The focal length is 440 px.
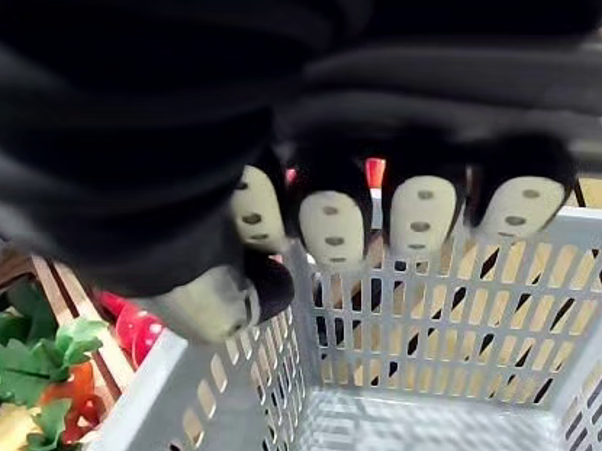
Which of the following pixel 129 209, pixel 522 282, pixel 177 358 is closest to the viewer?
pixel 129 209

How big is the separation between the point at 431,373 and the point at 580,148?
294mm

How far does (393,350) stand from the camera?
33.2 cm

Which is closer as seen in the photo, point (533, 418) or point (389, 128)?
point (389, 128)

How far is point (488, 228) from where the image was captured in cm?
9.1

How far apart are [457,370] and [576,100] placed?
0.979ft

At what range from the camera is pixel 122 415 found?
149 mm

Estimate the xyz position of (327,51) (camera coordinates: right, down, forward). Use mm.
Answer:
(4, -27, 71)

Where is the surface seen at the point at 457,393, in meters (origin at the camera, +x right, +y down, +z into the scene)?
(0.130, 0.140, 0.342)

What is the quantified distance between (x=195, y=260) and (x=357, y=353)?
0.288 meters

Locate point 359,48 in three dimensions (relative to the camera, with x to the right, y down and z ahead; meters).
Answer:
(0.009, -0.028, 0.072)

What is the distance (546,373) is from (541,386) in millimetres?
18

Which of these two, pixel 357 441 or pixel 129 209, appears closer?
pixel 129 209

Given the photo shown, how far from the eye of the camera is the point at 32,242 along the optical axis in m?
0.068

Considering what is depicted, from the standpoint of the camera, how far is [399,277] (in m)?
0.292

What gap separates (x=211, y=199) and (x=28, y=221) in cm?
2.5

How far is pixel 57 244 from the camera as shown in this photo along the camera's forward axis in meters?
0.068

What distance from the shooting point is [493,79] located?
7.3 cm

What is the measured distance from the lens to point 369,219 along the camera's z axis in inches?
3.66

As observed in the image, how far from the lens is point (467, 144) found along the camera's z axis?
8.3cm

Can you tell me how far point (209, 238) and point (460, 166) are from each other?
0.161ft

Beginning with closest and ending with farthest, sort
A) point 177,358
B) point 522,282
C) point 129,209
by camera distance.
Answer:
point 129,209 < point 177,358 < point 522,282

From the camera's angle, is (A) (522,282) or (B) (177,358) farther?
(A) (522,282)
